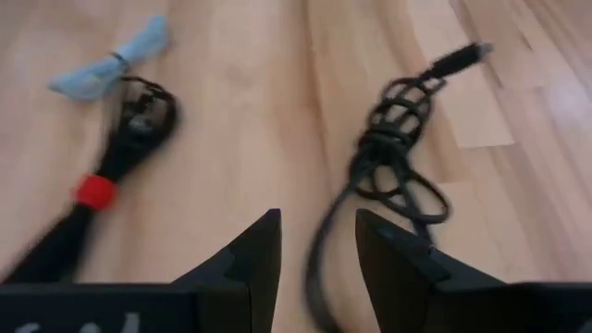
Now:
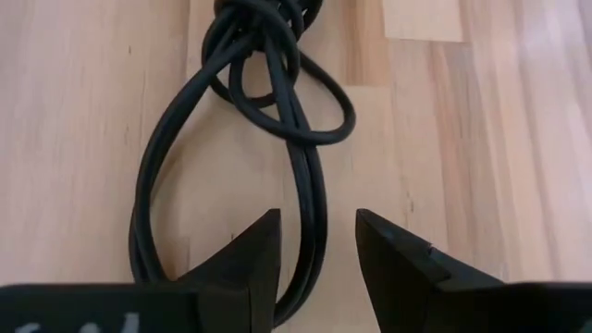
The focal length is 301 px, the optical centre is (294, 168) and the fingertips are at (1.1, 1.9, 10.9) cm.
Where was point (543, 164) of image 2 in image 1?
out of view
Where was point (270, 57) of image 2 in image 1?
[395, 167]
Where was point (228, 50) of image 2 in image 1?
[366, 168]
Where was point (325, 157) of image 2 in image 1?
[437, 235]
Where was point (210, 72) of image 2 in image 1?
[354, 183]
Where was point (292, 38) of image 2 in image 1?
[403, 155]
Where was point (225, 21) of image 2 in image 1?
[364, 151]
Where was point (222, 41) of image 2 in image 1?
[360, 163]
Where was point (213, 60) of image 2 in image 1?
[356, 176]
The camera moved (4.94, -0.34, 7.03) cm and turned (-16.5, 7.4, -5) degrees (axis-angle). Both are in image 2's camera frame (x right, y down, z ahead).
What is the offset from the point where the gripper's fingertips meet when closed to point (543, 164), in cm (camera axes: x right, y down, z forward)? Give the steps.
In image 1: out of view, so can't triangulate
Depth by eye: about 14.6 cm
Right of the camera: about 12.3 cm
Down from the camera: about -0.2 cm
From the fingertips = (right, down, depth) - fingertips = (12.3, -0.2, 14.6) - (1.1, 1.9, 10.9) = (11.2, -2.1, 3.7) cm
Between the fingers? no
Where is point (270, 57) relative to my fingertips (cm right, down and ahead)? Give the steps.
In image 1: (395, 167)
Lens distortion: small
With the camera's turn undone = (395, 167) rotated by (16.5, -7.4, 5) degrees = (360, 87)
Parallax in x = 360 - 270 = 90 px
Pixels from centre = 360 - 294 = 66 px
Depth = (focal length * move right - pixels from centre * move ahead) / parallax = (301 * 4.94 - 66 * 7.03) / 90 = (1486.94 - 463.98) / 90 = 1022.96 / 90 = 11.4 cm
Right of the camera = (x - centre x) * depth / focal length = (270 - 294) * 11.4 / 301 = -0.9 cm
Down from the camera = (y - centre y) * depth / focal length = (57 - 168) * 11.4 / 301 = -4.2 cm
From the fingertips = (right, down, depth) - fingertips = (-0.9, -4.2, 11.4) - (1.1, 1.9, 10.9) = (-2.0, -6.1, 0.5) cm
Between the fingers? no
